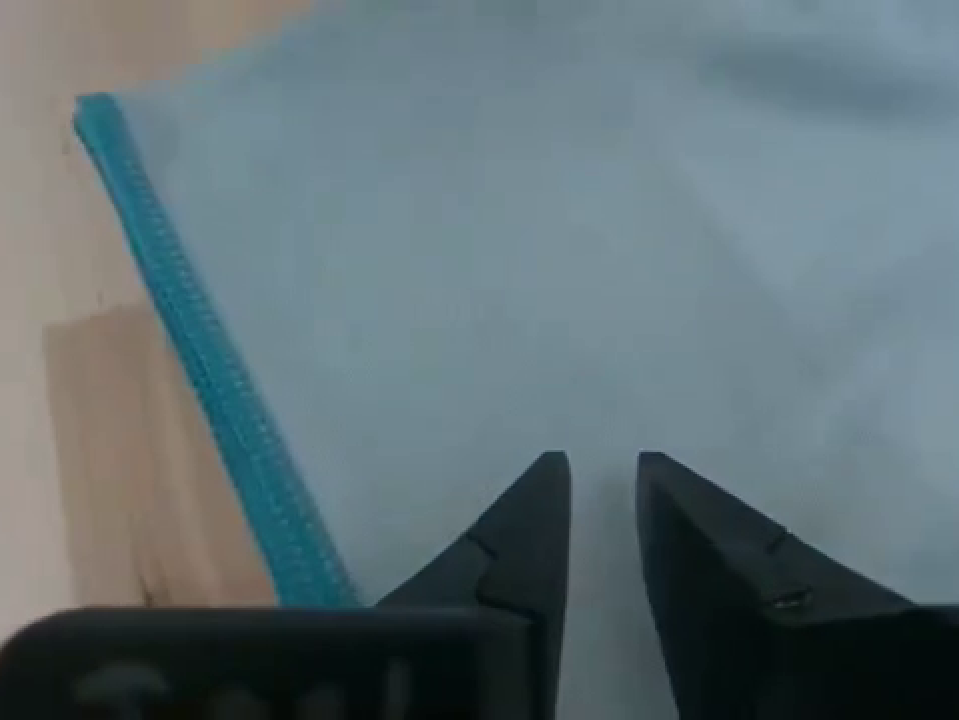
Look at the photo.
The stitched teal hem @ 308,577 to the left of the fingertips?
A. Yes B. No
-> A
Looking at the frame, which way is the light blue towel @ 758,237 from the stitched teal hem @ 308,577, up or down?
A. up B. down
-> A
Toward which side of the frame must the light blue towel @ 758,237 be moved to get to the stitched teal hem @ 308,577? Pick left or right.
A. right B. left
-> B
